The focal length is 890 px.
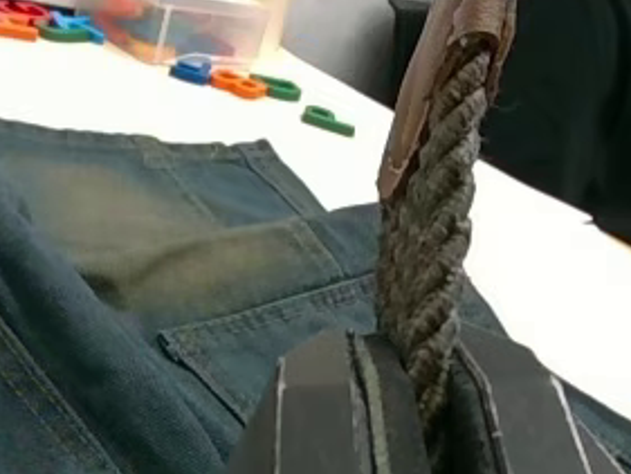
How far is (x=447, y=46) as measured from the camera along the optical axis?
89mm

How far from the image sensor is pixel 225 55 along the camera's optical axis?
71.5 cm

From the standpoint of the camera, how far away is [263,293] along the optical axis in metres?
0.37

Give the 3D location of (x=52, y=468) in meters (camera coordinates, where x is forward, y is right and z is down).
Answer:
(0.237, -0.071, 0.062)

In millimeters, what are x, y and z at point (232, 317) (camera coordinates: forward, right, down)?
(339, -31, 31)

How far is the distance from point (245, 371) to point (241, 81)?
428 millimetres

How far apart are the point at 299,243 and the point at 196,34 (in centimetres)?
32.2

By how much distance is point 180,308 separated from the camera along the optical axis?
33.1cm

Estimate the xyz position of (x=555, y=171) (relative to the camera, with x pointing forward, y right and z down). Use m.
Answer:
(0.849, 0.230, -0.062)

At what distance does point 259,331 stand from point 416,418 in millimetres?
266

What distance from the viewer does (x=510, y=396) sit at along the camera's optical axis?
2.84 inches

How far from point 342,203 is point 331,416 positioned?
18.30 inches

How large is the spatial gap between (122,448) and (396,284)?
0.18 m

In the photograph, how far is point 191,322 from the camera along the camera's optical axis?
0.32 meters

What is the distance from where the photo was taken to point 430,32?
100 millimetres

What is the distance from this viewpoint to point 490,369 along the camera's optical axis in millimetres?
76

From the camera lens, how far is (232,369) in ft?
0.99
